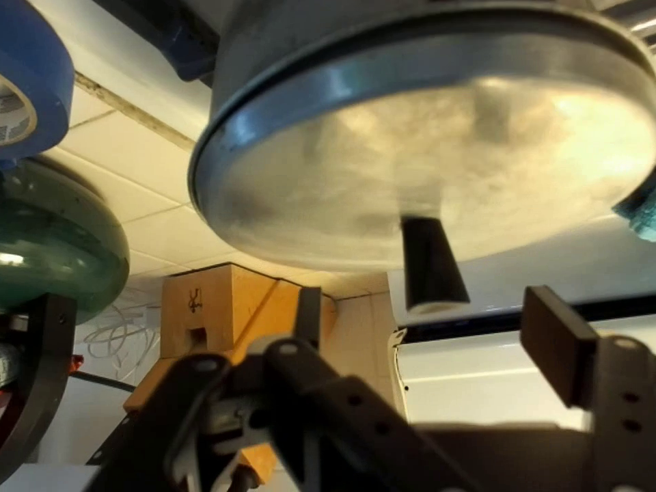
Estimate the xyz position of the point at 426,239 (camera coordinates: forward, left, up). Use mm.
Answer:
(172, -34, 2)

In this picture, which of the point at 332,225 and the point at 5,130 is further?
the point at 5,130

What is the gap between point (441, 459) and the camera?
3.00 inches

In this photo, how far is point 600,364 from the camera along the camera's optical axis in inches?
4.25

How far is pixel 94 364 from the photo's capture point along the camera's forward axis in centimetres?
73.9

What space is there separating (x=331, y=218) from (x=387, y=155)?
0.041m

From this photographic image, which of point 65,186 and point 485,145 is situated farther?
point 65,186

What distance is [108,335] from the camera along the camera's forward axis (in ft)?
2.382

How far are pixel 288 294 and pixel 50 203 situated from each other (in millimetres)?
292

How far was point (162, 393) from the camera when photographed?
103 mm

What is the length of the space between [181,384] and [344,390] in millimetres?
35

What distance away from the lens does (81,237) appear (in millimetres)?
307

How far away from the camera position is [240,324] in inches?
18.97

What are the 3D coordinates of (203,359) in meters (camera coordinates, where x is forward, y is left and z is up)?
(0.112, 0.028, -0.025)

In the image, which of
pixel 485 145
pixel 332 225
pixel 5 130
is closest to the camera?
pixel 485 145

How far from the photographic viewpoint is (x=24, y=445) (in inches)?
11.17

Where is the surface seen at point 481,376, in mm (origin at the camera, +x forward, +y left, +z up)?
(477, -147, -125)

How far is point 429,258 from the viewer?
16.7 centimetres

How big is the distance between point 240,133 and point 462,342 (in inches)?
15.46

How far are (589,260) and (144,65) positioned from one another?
407 mm

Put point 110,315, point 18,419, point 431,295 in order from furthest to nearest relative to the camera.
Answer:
1. point 110,315
2. point 18,419
3. point 431,295

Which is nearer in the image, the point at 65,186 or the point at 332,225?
the point at 332,225

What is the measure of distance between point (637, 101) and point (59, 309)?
0.306 meters
